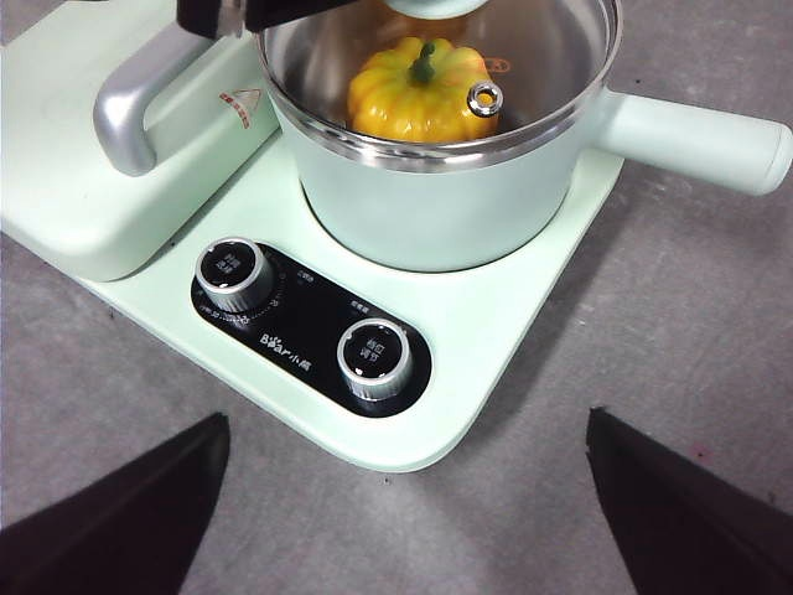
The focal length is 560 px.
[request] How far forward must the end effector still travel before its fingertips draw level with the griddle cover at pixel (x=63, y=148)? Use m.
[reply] 0.200 m
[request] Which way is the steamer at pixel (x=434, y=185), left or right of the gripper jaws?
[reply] right
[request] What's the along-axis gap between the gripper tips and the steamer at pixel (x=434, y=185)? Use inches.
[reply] 4.9 in
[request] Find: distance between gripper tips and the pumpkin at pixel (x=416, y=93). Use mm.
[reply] 197 mm
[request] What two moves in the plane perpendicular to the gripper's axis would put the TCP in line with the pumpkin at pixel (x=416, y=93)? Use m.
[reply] right 0.005 m, up 0.065 m
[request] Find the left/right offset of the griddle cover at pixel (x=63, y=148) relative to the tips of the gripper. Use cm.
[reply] left 18.1 cm
